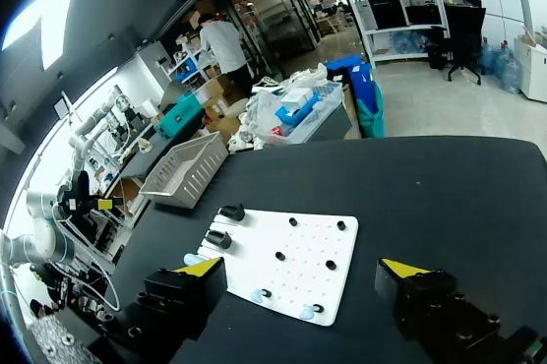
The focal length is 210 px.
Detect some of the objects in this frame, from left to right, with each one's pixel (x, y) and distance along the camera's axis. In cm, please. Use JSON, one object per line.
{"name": "gray plastic basket", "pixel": [182, 175], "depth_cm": 68.9}
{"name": "black peg", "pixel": [221, 239], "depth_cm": 33.0}
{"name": "black peg", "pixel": [236, 213], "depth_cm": 36.6}
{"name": "white pegboard", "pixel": [297, 266], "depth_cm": 28.0}

